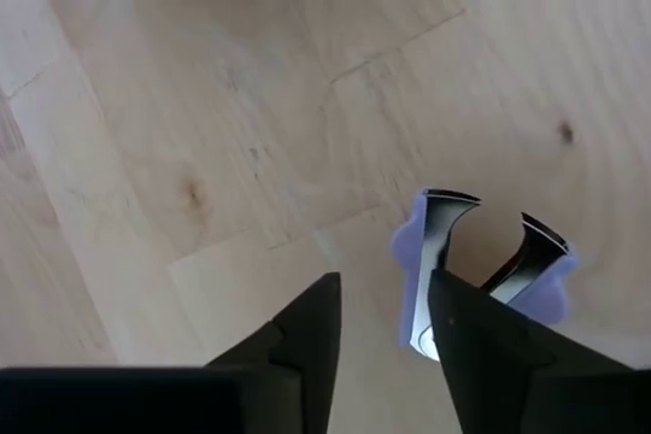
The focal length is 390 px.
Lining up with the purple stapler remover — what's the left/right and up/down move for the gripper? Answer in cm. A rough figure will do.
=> right: 4 centimeters, then down: 0 centimeters
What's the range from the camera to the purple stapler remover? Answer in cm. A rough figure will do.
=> 11 centimeters
